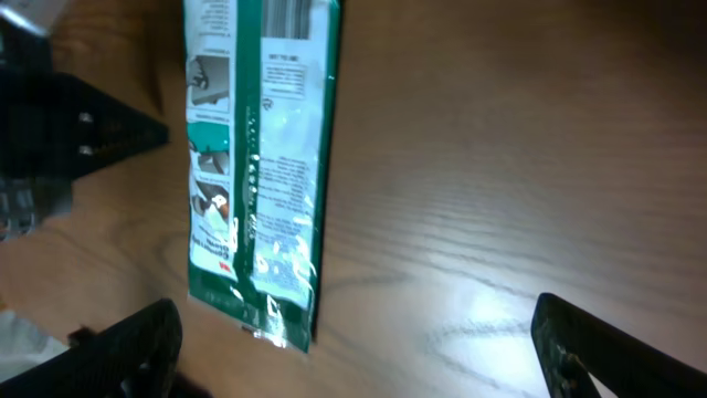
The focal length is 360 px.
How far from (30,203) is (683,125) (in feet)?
1.98

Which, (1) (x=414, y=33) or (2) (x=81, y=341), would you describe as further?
(2) (x=81, y=341)

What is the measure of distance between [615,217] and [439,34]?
13.0 cm

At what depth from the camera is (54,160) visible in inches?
8.51

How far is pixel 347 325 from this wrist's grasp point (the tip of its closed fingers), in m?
0.19

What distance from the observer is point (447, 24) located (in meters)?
0.20

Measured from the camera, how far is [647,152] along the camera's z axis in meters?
0.16

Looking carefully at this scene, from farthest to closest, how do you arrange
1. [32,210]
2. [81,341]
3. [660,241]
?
[81,341] > [32,210] > [660,241]

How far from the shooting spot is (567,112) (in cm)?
17.5

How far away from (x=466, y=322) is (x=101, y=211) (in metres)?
0.45

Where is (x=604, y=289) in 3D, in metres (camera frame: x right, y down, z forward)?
(0.129, 0.047, 0.180)

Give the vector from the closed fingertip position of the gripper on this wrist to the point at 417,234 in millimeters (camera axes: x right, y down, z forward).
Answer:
(43, -11, 133)

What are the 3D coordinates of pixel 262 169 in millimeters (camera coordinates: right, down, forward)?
(-65, -21, 267)

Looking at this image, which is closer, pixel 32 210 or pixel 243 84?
pixel 243 84

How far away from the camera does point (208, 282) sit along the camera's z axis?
0.33 meters

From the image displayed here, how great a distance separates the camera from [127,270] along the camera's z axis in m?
0.43

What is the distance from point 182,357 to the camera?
406 mm

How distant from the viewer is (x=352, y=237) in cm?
25.3

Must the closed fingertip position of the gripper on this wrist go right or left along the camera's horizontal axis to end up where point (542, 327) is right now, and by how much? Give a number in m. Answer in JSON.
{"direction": "right", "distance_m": 0.049}

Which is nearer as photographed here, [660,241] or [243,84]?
[660,241]

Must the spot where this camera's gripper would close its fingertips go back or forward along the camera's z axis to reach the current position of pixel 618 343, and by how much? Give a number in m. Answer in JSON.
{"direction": "back", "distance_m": 0.027}

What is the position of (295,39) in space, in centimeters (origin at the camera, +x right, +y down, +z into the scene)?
(-3.5, -10.3, 23.2)

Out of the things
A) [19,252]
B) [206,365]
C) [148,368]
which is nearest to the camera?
[148,368]

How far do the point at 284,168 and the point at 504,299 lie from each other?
167 millimetres

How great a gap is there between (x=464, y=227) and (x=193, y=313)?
30.4cm

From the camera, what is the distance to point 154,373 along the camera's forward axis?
0.08 metres

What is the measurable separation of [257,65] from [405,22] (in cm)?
10.4
